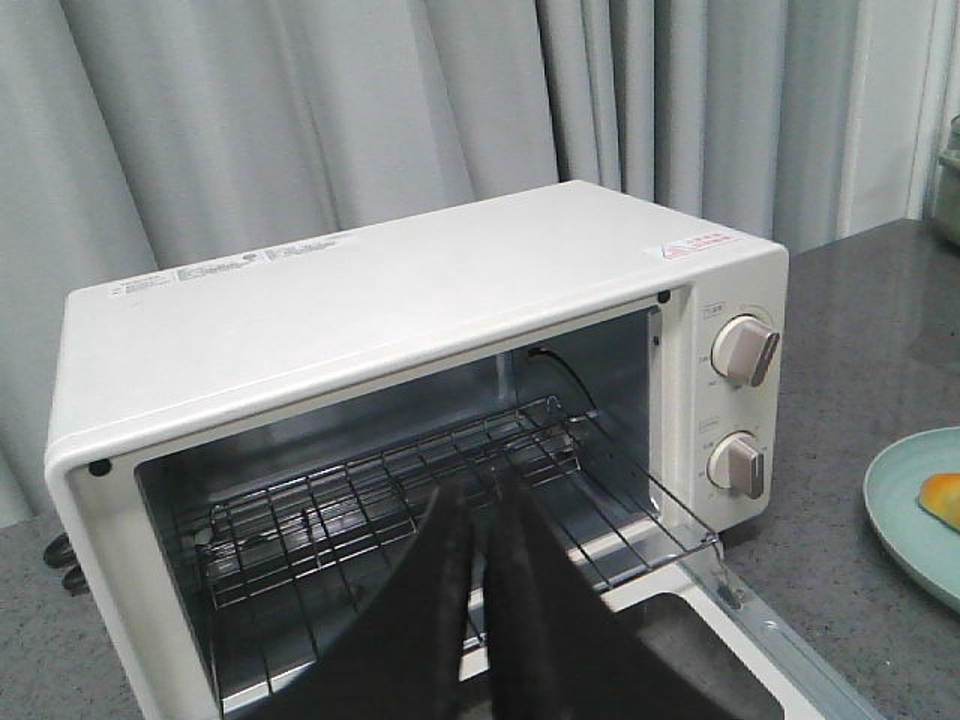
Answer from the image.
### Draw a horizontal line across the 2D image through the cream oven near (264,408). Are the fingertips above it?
No.

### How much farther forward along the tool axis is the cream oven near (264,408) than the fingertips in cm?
17 cm.

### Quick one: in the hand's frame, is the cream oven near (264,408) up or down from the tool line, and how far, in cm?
The up/down offset of the cream oven near (264,408) from the tool axis, in the tool frame, is 6 cm down.

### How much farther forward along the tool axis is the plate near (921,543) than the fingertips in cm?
27 cm.

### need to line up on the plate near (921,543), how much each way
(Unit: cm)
27 cm to the right and 20 cm down to line up with the plate near (921,543).

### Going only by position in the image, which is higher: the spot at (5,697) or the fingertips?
In the image, the fingertips appear higher than the spot at (5,697).

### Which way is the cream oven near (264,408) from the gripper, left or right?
Confirmed: left.

